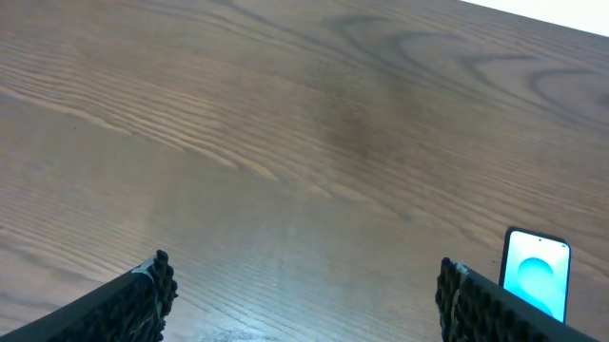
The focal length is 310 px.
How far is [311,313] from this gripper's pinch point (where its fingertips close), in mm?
310

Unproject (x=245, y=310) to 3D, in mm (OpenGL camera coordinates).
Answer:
(-75, -169, -374)

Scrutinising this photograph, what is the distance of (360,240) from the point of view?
391 millimetres

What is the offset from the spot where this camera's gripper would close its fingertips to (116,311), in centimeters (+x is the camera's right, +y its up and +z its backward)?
(-4.6, -0.1, 1.9)

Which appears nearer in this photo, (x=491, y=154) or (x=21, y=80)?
(x=491, y=154)

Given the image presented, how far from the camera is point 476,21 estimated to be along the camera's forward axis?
0.462 m

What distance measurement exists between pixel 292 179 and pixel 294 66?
168mm

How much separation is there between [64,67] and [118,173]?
0.633 feet

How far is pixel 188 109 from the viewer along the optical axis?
43.6cm

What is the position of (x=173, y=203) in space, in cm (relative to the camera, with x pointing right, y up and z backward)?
(-17.5, -4.3, -40.5)

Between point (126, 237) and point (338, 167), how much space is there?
29.0 cm

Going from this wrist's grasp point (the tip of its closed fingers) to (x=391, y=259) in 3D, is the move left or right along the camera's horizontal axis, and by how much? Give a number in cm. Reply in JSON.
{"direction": "right", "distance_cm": 10.6}

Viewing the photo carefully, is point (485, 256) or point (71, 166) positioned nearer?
point (485, 256)

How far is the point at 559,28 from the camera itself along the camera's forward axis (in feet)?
1.500

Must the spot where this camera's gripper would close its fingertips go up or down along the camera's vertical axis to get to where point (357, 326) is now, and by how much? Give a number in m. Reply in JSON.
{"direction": "down", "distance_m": 0.152}

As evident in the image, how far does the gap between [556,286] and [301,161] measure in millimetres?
345

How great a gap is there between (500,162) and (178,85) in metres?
0.461

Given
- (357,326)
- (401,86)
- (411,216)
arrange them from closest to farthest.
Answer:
1. (357,326)
2. (411,216)
3. (401,86)

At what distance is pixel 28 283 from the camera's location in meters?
0.386

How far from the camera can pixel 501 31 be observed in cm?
45.7

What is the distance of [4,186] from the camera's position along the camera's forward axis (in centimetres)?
41.4

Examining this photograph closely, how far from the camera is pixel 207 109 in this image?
43.5 centimetres

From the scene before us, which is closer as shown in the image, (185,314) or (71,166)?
(185,314)

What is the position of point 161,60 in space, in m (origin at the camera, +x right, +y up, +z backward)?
(-0.216, 0.165, -0.455)

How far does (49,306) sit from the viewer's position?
1.244 feet

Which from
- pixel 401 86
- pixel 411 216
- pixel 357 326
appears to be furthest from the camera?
pixel 401 86

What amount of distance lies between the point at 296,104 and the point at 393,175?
0.165m
